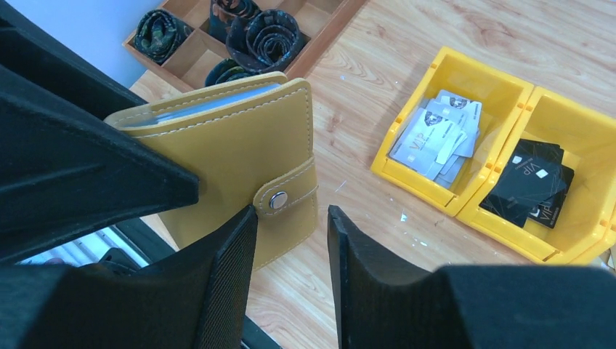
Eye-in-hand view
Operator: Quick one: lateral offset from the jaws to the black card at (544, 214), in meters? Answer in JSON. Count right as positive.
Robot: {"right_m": 0.306}
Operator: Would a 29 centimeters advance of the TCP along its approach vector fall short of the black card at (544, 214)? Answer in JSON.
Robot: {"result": false}
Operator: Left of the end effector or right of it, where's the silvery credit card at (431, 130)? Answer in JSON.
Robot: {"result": "right"}
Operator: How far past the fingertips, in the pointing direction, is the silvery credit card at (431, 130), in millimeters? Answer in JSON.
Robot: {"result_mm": 234}
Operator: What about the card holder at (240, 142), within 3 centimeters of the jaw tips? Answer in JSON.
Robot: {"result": false}
